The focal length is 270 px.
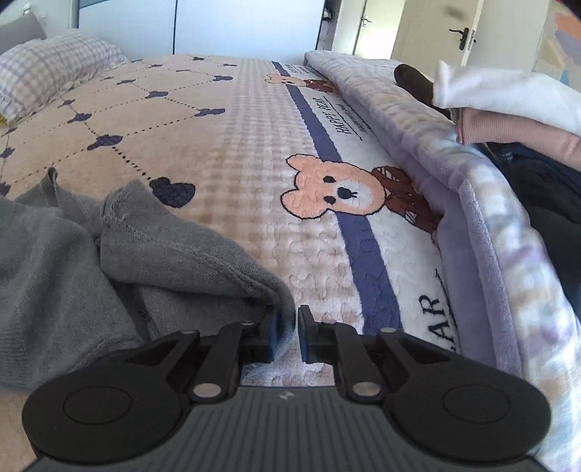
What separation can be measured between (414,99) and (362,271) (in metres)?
0.406

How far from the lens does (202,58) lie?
3.056 ft

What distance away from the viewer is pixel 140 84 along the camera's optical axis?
60.2cm

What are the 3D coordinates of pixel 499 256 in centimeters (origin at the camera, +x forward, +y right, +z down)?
(14.9, 15.2, 0.8)

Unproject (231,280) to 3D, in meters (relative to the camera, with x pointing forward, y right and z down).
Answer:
(0.128, -0.027, 0.017)

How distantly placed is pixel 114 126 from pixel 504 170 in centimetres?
59.1

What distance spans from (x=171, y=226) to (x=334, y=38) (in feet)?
5.794

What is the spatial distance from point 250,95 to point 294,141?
0.918 ft

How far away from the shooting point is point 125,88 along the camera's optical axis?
1.874ft

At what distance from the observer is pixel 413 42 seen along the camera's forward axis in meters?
1.605

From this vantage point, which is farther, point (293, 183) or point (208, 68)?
point (208, 68)

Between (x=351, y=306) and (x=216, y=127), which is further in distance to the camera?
(x=216, y=127)

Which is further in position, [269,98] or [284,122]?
[269,98]

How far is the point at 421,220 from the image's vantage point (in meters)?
0.287

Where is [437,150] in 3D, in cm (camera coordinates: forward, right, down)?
(24.0, 15.9, -10.1)

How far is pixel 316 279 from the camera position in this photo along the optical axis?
0.714 ft

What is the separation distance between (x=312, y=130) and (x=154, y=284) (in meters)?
0.393

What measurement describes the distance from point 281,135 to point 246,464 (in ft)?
1.389

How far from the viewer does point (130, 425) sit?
3.9 centimetres

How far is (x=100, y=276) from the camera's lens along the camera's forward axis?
131 millimetres

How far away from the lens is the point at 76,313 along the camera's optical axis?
10.8 cm

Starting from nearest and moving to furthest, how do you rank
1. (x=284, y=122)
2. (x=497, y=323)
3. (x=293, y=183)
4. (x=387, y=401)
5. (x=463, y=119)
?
(x=387, y=401), (x=497, y=323), (x=463, y=119), (x=293, y=183), (x=284, y=122)

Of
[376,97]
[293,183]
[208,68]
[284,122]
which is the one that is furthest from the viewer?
[208,68]
